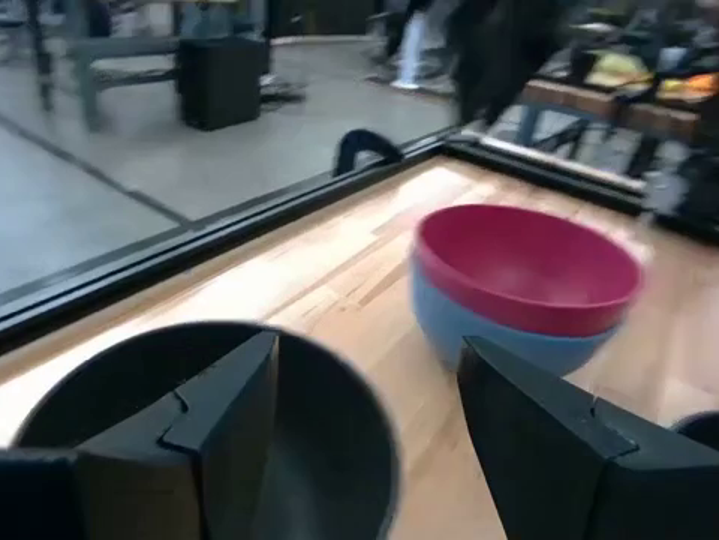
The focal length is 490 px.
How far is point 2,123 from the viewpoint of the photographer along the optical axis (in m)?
3.11

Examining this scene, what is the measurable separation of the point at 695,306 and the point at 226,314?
1.483ft

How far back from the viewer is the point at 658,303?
489 millimetres

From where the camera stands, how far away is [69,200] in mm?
2343

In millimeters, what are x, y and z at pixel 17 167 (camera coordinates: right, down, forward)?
(-1908, -572, 2582)

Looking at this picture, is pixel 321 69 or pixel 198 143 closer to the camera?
pixel 198 143

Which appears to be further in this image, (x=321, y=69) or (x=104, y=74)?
(x=321, y=69)

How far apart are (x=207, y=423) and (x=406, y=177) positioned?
648 millimetres

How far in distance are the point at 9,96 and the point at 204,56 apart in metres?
1.64

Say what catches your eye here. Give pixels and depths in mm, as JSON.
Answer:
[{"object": "black bowl", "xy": [330, 381], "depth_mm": 247}]

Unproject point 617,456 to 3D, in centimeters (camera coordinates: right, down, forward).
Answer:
(3.1, 2.3, 6.0)

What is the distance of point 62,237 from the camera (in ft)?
6.72

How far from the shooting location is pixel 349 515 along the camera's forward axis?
0.23m

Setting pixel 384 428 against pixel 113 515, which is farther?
pixel 384 428

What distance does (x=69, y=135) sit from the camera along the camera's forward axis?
3.10 metres

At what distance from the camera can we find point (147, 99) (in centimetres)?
404.8

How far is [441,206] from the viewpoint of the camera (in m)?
0.62

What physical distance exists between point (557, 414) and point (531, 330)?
220 mm
